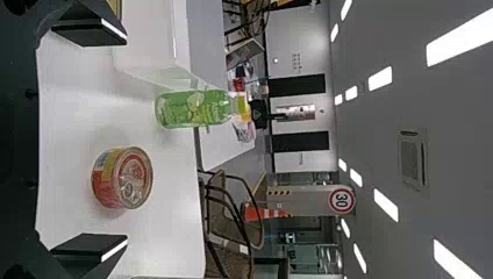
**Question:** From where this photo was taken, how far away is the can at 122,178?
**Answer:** 0.292 metres

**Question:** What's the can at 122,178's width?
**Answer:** 0.079 metres

